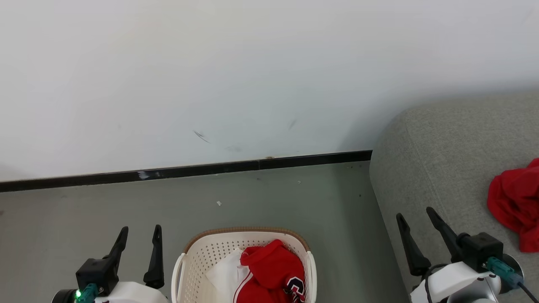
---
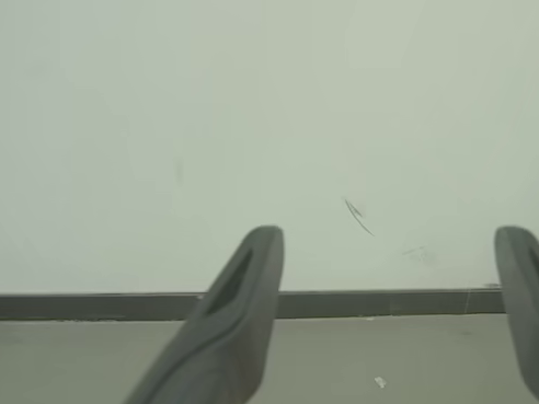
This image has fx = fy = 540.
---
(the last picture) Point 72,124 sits 0.601 m from the camera.
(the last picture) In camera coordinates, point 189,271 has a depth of 0.707 m.
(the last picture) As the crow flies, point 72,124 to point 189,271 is 0.221 m.
